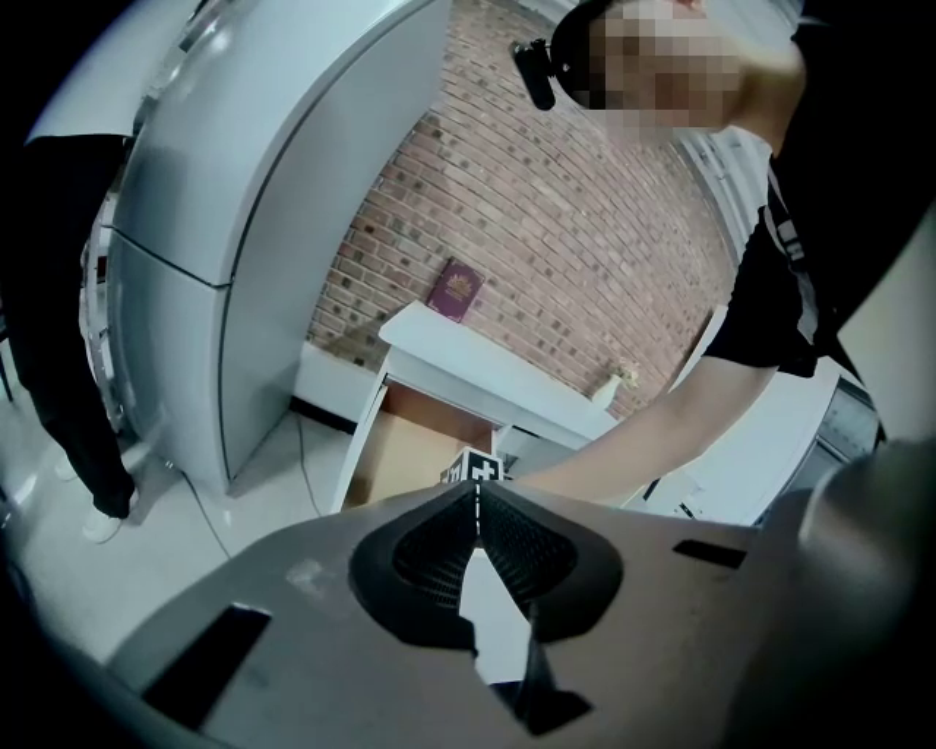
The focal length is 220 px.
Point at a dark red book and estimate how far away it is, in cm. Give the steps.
Position in the image: (457, 291)
Opposite edges: (436, 279), (473, 300)
Size in pixels = √((473 − 436)² + (300 − 279)²) = 43 px
Real size ≈ 16.3 cm
Depth = focal length × real size ÷ size in pixels = 220 × 16.3 ÷ 43 = 83.4 cm
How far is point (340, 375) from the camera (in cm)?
89.8
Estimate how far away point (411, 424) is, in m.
0.540
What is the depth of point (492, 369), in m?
0.551
